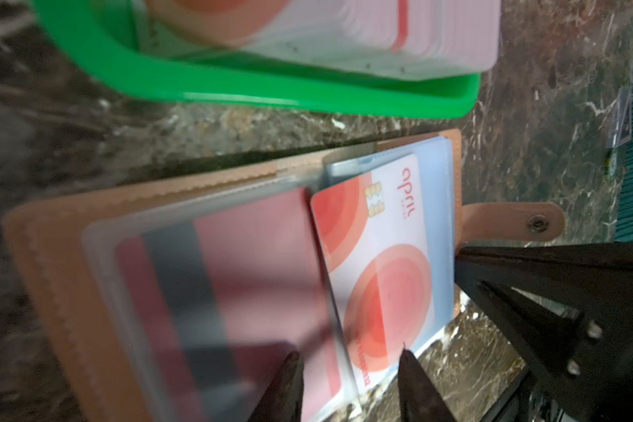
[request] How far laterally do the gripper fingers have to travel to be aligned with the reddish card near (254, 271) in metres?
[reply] 0.029 m to the left
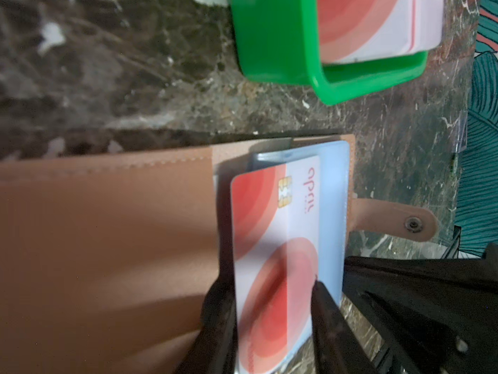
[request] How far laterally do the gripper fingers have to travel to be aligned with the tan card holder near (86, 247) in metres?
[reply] 0.048 m to the left
